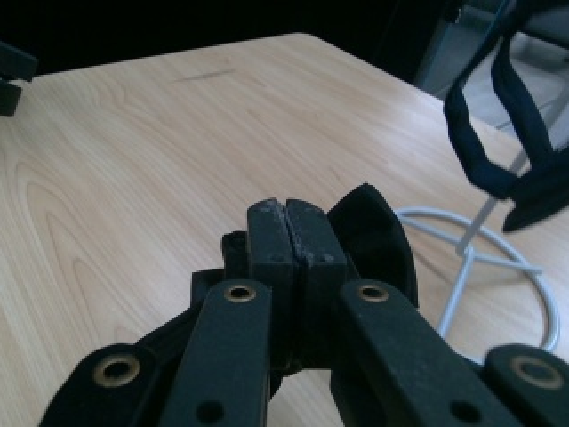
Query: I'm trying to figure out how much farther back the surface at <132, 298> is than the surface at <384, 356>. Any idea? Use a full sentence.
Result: Depth-wise, the surface at <132, 298> exceeds the surface at <384, 356> by 6.5 inches.
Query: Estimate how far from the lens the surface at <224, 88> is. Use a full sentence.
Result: Along the camera's viewing axis, the surface at <224, 88> is 17.2 inches out.
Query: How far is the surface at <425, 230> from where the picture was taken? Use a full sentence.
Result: The distance from the camera to the surface at <425, 230> comes out to 12.2 inches.
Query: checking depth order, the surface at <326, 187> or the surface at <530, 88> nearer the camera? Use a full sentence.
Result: Comparing the surface at <326, 187> with the surface at <530, 88>, the nearer to the camera is the surface at <326, 187>.
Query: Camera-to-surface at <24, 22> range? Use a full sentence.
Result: Measured from the camera, the surface at <24, 22> is 32.4 inches away.
